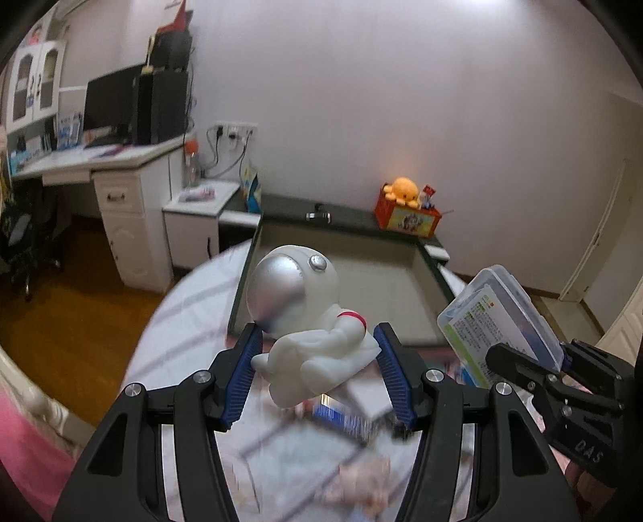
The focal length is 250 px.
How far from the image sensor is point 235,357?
9.1cm

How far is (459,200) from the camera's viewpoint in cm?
138.2

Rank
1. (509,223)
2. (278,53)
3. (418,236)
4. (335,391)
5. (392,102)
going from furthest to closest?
(509,223) → (418,236) → (392,102) → (278,53) → (335,391)

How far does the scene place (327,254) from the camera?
0.425 metres

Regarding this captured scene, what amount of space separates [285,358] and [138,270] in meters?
1.329

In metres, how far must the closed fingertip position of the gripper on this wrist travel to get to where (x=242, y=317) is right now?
0.137

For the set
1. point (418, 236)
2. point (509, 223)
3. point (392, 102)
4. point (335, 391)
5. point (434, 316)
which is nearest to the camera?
point (335, 391)

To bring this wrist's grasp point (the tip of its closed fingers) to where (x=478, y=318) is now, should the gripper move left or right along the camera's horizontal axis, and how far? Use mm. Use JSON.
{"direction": "right", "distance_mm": 93}

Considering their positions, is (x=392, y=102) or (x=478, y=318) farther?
(x=392, y=102)

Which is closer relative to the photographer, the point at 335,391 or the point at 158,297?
the point at 335,391

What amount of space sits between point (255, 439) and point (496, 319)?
0.210 metres

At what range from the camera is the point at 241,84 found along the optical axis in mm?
998

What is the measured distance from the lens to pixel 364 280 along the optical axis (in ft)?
1.265

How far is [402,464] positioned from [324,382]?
7.73 inches

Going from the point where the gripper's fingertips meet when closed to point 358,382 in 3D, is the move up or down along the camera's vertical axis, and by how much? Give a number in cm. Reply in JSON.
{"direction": "down", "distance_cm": 8.5}

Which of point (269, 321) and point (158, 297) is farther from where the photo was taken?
point (158, 297)

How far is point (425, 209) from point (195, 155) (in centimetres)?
129.6

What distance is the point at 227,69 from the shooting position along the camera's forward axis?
935 mm

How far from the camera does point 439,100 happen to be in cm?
102.0

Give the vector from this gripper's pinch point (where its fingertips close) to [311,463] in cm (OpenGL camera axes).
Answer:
(-0.3, -14.1, -3.6)

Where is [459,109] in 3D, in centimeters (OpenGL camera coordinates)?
(82.2, 88.7, -103.1)

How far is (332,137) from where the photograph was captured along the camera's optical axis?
1194 mm

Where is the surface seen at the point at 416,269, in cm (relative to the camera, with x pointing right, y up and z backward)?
(18.0, -0.9, -41.8)

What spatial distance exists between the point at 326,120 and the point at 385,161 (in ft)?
1.308

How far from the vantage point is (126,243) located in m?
0.944

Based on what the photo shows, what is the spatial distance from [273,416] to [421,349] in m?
0.165

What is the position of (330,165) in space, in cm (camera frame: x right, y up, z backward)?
(8.0, 54.3, -128.3)
